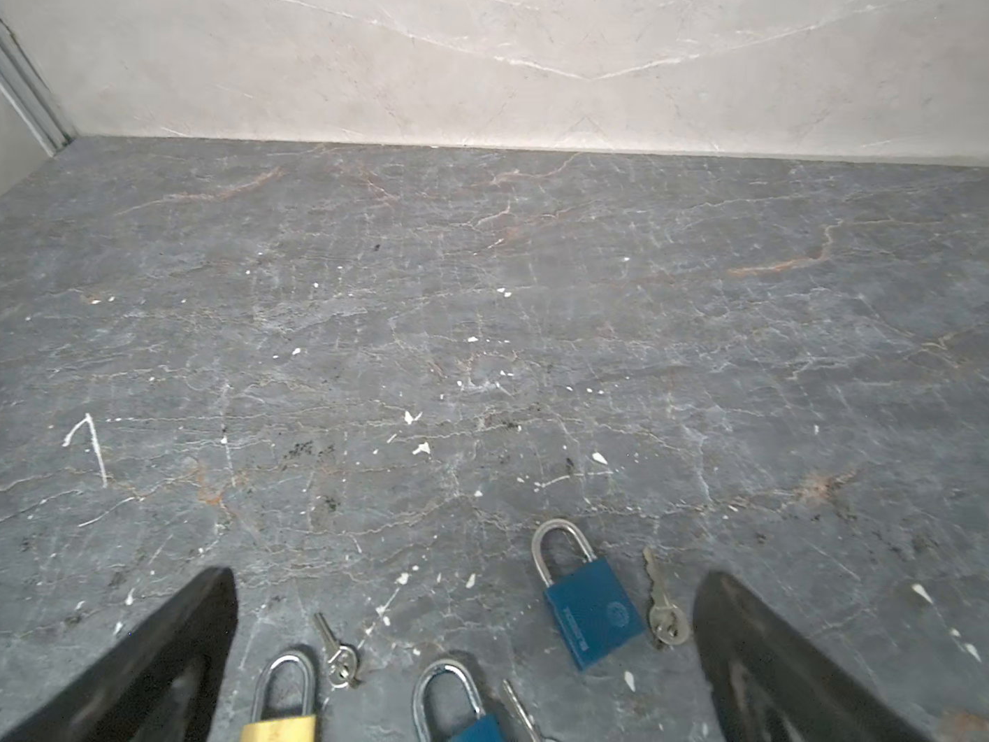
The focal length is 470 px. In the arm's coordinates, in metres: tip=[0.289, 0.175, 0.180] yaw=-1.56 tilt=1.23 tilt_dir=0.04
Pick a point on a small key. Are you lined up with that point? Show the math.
Small key: pixel (665, 611)
Going straight down, the gripper lands at: (495, 707)
Offset right in the picture ≈ 0.086 m
Offset up in the picture ≈ 0.034 m
Picture right, in the arm's axes = (cos(yaw), sin(yaw)) = (cos(-1.56), sin(-1.56)) = (0.011, -1.000)
Picture up, in the arm's axes = (-sin(yaw), cos(yaw)) = (1.000, 0.011)
Move = offset right * picture right + offset up * picture up = 0.086 * (0.011, -1.000) + 0.034 * (1.000, 0.011) = (0.035, -0.086) m
New position = tip + move = (0.289, 0.175) + (0.035, -0.086) = (0.324, 0.089) m
Length of the move = sqrt(0.035^2 + (-0.086)^2) = 0.093 m
Lined up (within 0.02 m)? 0.093 >= 0.02, so no
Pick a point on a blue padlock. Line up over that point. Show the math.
Blue padlock: pixel (584, 611)
Going straight down, the gripper lands at: (495, 707)
Offset right in the picture ≈ 0.045 m
Offset up in the picture ≈ 0.033 m
Picture right, in the arm's axes = (cos(yaw), sin(yaw)) = (cos(-1.56), sin(-1.56)) = (0.011, -1.000)
Picture up, in the arm's axes = (-sin(yaw), cos(yaw)) = (1.000, 0.011)
Move = offset right * picture right + offset up * picture up = 0.045 * (0.011, -1.000) + 0.033 * (1.000, 0.011) = (0.033, -0.045) m
New position = tip + move = (0.289, 0.175) + (0.033, -0.045) = (0.322, 0.130) m
Length of the move = sqrt(0.033^2 + (-0.045)^2) = 0.056 m
Lined up to begin with (within 0.02 m)? 0.056 >= 0.02, so no
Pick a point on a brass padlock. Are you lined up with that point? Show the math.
Brass padlock: pixel (282, 709)
Going straight down, the gripper lands at: (495, 707)
Offset right in the picture ≈ -0.102 m
Offset up in the picture ≈ 0.001 m
Picture right, in the arm's axes = (cos(yaw), sin(yaw)) = (cos(-1.56), sin(-1.56)) = (0.011, -1.000)
Picture up, in the arm's axes = (-sin(yaw), cos(yaw)) = (1.000, 0.011)
Move = offset right * picture right + offset up * picture up = -0.102 * (0.011, -1.000) + 0.001 * (1.000, 0.011) = (0.000, 0.102) m
New position = tip + move = (0.289, 0.175) + (0.000, 0.102) = (0.289, 0.277) m
Length of the move = sqrt(0.000^2 + 0.102^2) = 0.102 m
Lined up (within 0.02 m)? 0.102 >= 0.02, so no
